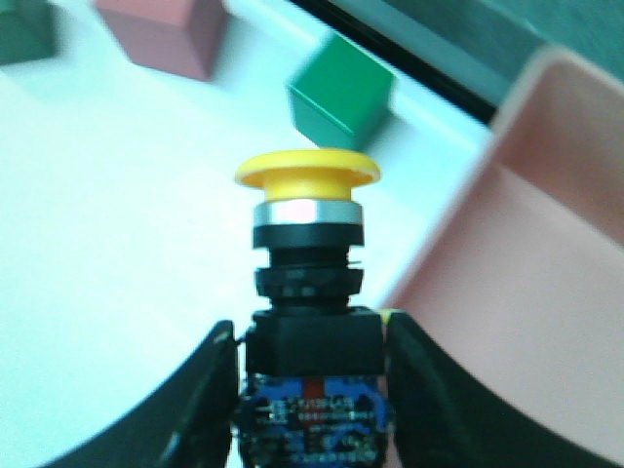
1. If the pink cube near (172, 36) were shoved to the left across the picture, would it head toward the edge or the middle? Return JSON.
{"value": "the edge"}
2. Which way, left or right in the image, would the green cube near (338, 93) be shoved if the pink cube near (172, 36) were pushed straight into it? Return JSON.
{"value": "right"}
